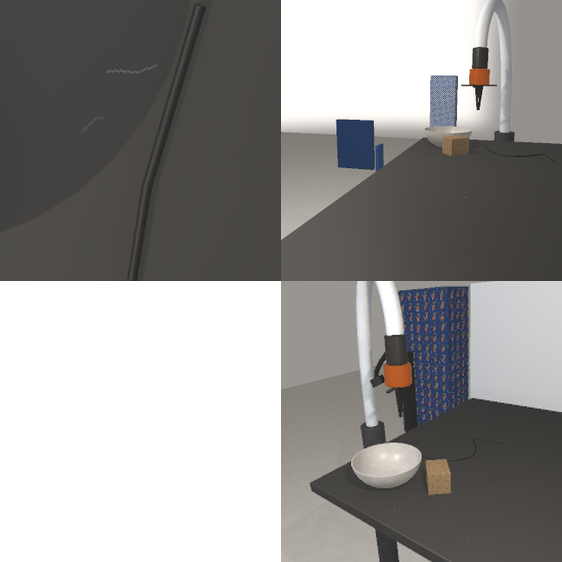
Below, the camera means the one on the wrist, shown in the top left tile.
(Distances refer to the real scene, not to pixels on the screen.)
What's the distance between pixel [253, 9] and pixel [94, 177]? 7.8 centimetres
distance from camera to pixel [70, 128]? 23.6 centimetres
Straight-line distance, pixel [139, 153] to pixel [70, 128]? 2.6 centimetres
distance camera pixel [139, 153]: 24.0 centimetres
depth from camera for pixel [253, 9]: 22.6 centimetres
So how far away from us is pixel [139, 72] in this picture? 23.1 centimetres
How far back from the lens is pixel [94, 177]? 24.2 centimetres
